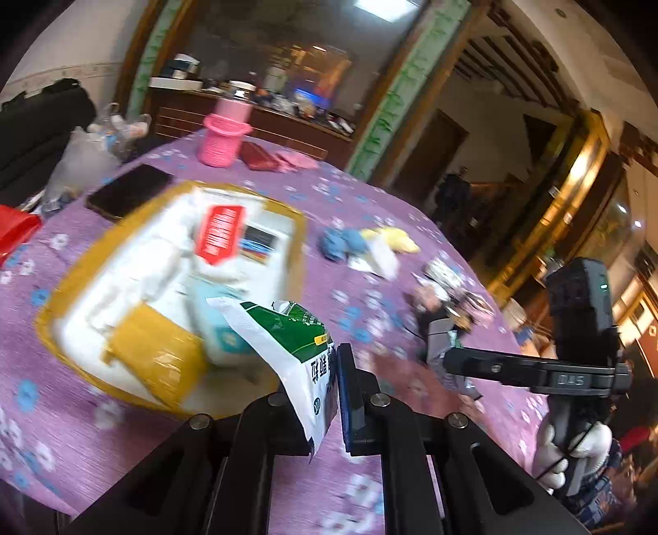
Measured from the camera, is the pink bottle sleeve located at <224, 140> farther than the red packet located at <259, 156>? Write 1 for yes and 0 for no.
0

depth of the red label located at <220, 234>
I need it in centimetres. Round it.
22 centimetres, roughly.

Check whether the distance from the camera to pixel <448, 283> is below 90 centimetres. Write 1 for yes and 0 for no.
1

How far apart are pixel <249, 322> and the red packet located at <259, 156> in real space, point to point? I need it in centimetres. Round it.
My estimate is 56 centimetres.

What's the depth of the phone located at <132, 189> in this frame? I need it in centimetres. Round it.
The phone located at <132, 189> sits about 26 centimetres away.

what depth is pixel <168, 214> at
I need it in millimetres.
I'd say 221 millimetres.

